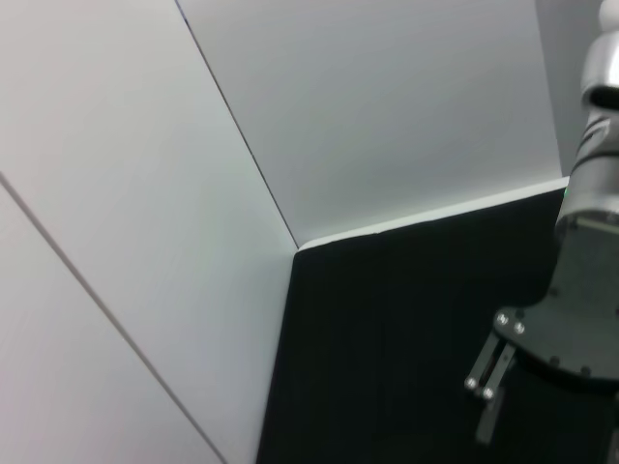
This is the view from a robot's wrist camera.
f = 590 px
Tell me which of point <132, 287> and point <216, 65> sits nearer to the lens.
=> Point <132, 287>.
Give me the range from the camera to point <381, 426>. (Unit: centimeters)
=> About 61.8 centimeters.
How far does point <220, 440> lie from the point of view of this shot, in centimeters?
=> About 59.2 centimeters.
